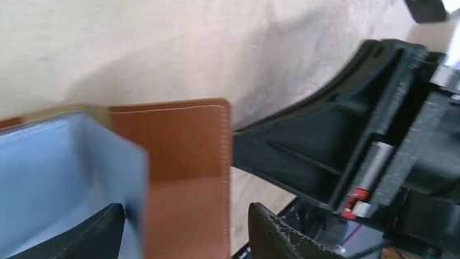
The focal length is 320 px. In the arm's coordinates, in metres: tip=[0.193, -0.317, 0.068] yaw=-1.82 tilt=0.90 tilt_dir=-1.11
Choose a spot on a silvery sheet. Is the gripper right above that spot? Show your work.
Silvery sheet: at (14, 189)
Going straight down, the gripper lands at: (150, 192)
Gap right in the picture ≈ -0.056 m
Gap up in the picture ≈ 0.008 m
Picture right, in the arm's axes = (cos(yaw), sin(yaw)) = (cos(-1.82), sin(-1.82)) = (-0.247, -0.969)
Picture up, in the arm's axes = (-sin(yaw), cos(yaw)) = (0.969, -0.247)
Move = gap right × picture right + gap up × picture up = -0.056 × (-0.247, -0.969) + 0.008 × (0.969, -0.247) = (0.022, 0.052) m
Target = tip + move = (0.193, -0.317) + (0.022, 0.052) = (0.215, -0.265) m
Distance to move = √(0.022² + 0.052²) = 0.056 m
Lined up (within 0.02 m)? 0.056 ≥ 0.02, so no
